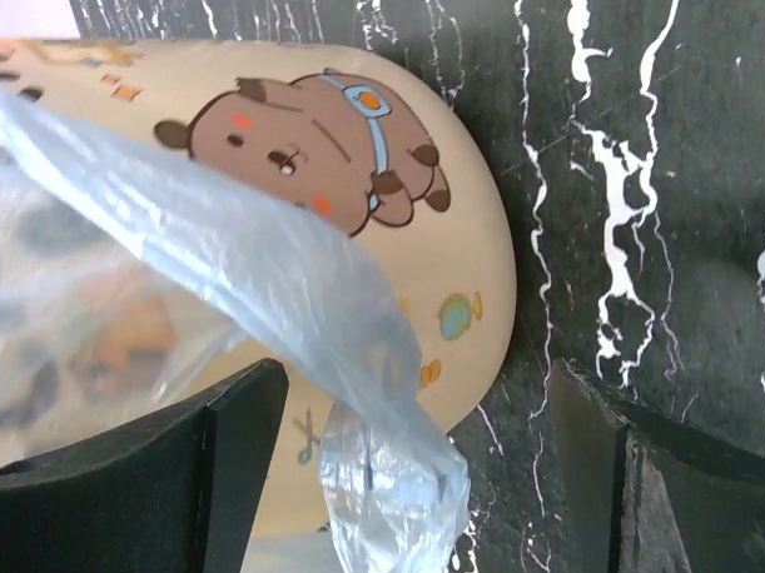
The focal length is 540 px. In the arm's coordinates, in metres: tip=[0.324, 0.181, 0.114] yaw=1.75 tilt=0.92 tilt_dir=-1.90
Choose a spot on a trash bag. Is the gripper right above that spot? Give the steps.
Trash bag: at (36, 188)
Spot straight below the gripper: (413, 370)
Error right in the picture ≈ -0.067 m
Error up in the picture ≈ 0.049 m
Picture right, in the arm's axes = (cos(yaw), sin(yaw)) = (cos(1.75), sin(1.75)) = (-0.178, 0.984)
Picture up, in the arm's axes = (-sin(yaw), cos(yaw)) = (-0.984, -0.178)
Move = error right × picture right + error up × picture up = -0.067 × (-0.178, 0.984) + 0.049 × (-0.984, -0.178) = (-0.036, -0.075) m
New position = tip + move = (0.324, 0.181) + (-0.036, -0.075) = (0.288, 0.106) m
Distance to move = √((-0.036)² + (-0.075)²) = 0.083 m
Lined up (within 0.02 m)? 0.083 ≥ 0.02, so no
